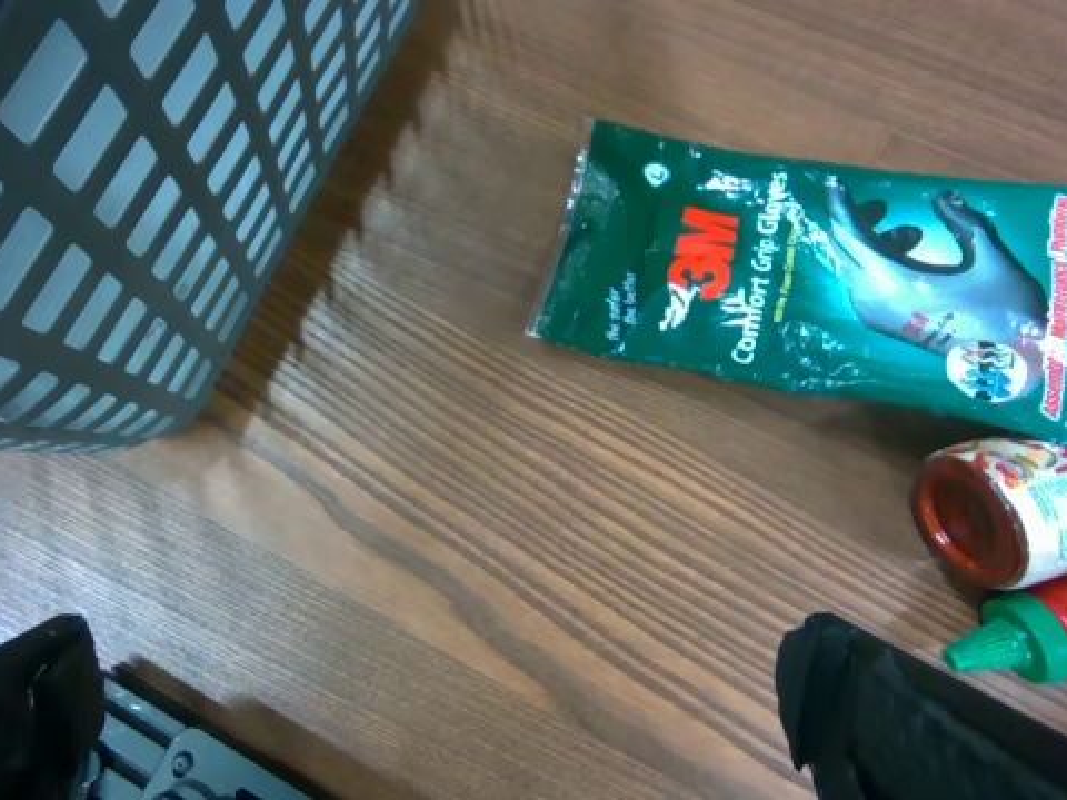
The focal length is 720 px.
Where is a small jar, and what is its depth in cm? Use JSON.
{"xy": [1034, 510], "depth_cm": 29.8}
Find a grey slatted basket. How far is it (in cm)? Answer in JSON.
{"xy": [1, 296], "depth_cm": 17.8}
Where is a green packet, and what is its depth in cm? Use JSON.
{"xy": [950, 296], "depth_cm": 34.1}
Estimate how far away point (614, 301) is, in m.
0.38
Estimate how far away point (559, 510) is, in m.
0.37
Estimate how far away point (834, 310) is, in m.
0.35
